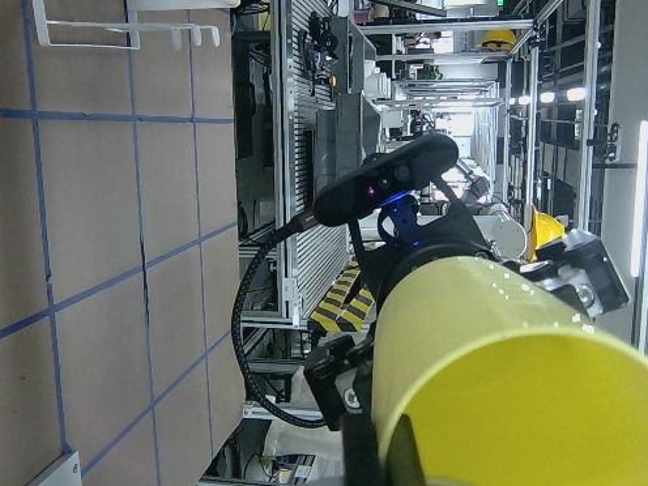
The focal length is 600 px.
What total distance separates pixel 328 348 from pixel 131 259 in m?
0.750

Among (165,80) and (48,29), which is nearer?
(48,29)

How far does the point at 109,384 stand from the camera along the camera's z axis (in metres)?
0.903

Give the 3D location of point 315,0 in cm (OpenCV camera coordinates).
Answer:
(-3.0, -84.6, 209.0)

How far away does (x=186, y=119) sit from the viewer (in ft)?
3.746

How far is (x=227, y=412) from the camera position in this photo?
1.422m

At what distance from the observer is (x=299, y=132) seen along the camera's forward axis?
205.4cm

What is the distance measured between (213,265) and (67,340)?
0.525 metres

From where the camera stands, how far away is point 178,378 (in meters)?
1.147

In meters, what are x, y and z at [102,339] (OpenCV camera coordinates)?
(-0.321, 0.139, 0.882)

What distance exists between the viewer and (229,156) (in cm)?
137.8

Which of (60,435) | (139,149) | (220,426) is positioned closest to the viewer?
(60,435)

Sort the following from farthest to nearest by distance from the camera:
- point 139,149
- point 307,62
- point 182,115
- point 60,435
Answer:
point 307,62, point 182,115, point 139,149, point 60,435

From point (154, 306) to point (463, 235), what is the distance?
2.650 ft

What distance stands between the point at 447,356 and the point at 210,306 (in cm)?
119.4

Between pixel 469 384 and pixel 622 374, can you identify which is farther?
pixel 469 384

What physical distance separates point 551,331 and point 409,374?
34 mm

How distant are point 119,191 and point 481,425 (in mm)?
809

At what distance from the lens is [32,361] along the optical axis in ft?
2.391

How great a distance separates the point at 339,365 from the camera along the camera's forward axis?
0.850ft

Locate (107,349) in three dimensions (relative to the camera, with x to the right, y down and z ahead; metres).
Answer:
(-0.318, 0.157, 0.895)

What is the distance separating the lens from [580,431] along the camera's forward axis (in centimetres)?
18.6

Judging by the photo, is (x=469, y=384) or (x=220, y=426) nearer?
(x=469, y=384)
